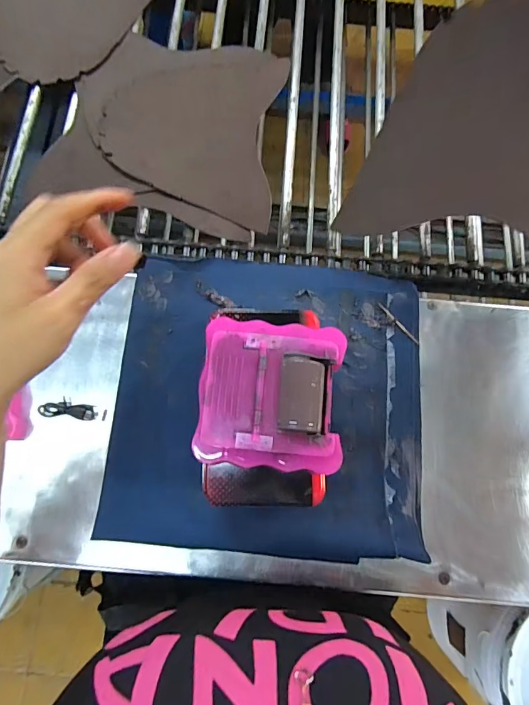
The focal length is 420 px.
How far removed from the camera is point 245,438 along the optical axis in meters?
0.30

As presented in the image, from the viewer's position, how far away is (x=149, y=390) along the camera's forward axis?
0.43m

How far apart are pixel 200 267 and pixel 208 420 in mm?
218

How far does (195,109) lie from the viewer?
536mm

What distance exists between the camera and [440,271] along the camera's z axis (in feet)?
1.64

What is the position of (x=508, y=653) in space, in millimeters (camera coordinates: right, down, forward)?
(420, 519, 754)

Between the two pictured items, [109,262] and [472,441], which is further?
[472,441]

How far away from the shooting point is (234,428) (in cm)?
30.1

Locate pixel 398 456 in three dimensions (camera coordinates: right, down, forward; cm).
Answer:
(13.5, 10.3, 42.8)

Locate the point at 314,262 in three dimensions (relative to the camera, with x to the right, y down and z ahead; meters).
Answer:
(0.059, -0.108, 0.496)

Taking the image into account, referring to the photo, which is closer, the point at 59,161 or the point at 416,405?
the point at 416,405

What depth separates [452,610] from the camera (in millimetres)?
953

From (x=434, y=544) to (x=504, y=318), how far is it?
0.25 m

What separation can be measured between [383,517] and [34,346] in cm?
33.4

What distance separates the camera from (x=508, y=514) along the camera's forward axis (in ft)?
1.40

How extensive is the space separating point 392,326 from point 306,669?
0.32 metres

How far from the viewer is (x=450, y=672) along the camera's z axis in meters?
1.03

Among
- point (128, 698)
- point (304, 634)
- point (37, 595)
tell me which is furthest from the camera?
point (37, 595)

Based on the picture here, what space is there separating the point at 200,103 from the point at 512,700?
1.06 m

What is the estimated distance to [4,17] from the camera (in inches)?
21.55

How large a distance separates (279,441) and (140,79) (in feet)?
1.69

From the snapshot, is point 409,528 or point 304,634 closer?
point 304,634

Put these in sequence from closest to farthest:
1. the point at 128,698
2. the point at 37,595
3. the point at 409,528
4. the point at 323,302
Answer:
the point at 128,698
the point at 409,528
the point at 323,302
the point at 37,595
